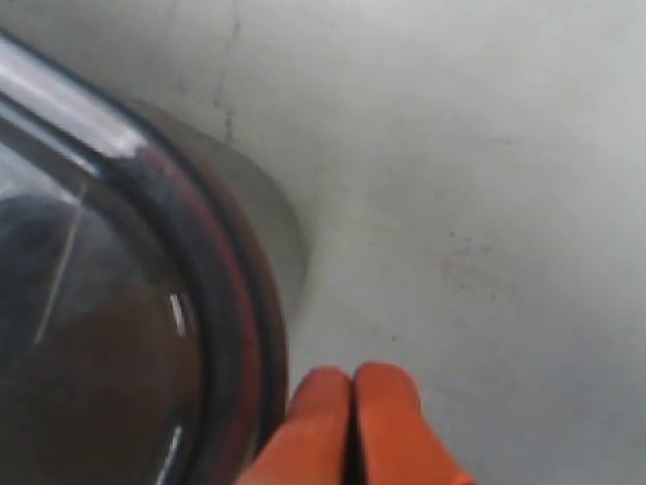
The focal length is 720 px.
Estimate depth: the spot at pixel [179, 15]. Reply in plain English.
The camera is separated from the spot at pixel [179, 15] by 17.5 centimetres.

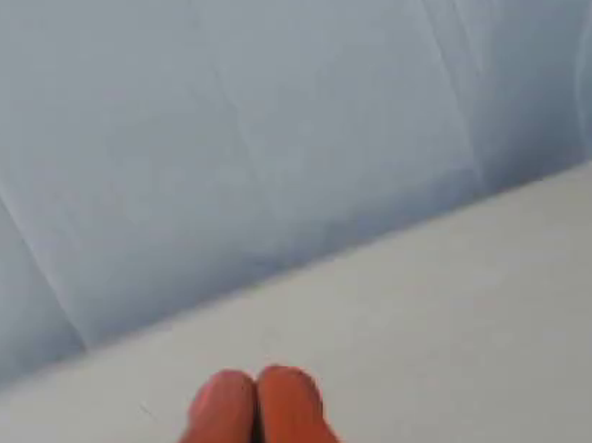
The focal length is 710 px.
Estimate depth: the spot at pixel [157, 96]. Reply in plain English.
The camera is separated from the spot at pixel [157, 96] by 67.9 centimetres.

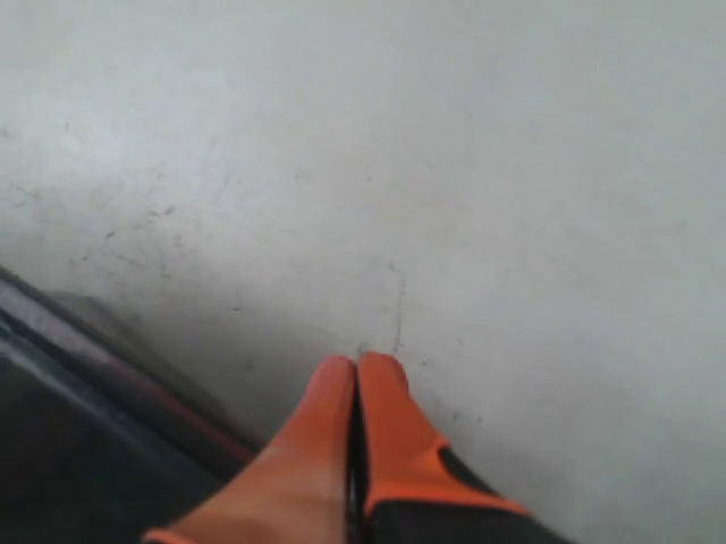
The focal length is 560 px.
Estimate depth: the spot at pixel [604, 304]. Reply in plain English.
The camera is separated from the spot at pixel [604, 304] by 18.2 centimetres.

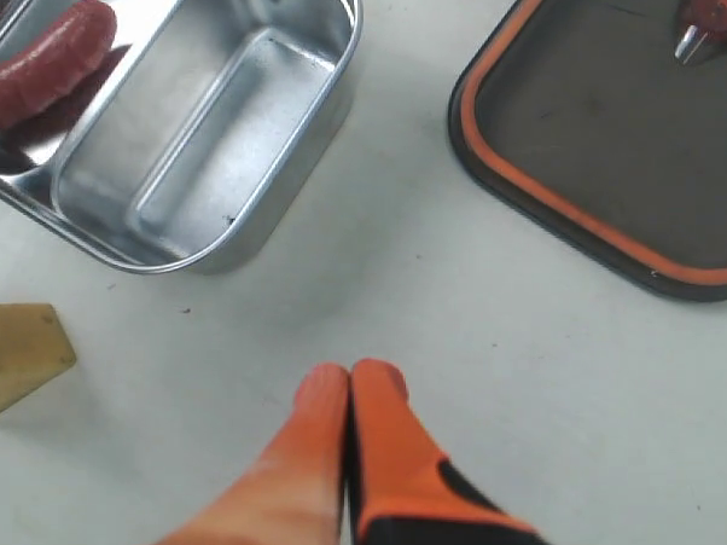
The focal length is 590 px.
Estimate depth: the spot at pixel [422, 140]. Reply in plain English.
The camera is separated from the spot at pixel [422, 140] by 27.6 centimetres.

